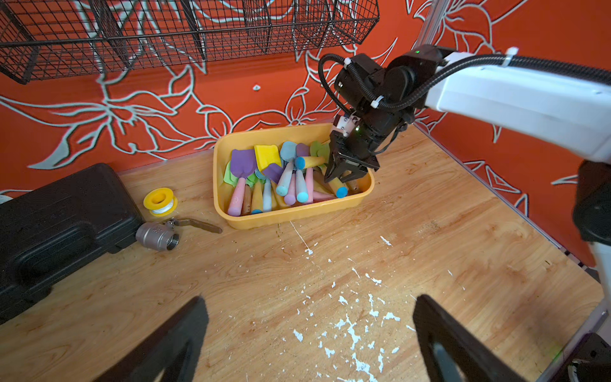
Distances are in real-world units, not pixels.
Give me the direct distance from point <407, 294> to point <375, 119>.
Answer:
Estimated: 32.0 centimetres.
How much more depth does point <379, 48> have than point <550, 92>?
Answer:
Around 47.4 centimetres deeper.
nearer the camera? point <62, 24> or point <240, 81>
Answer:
Pretty sure it's point <62, 24>.
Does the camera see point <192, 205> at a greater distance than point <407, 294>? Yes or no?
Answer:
yes
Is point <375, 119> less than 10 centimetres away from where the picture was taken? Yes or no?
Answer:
no
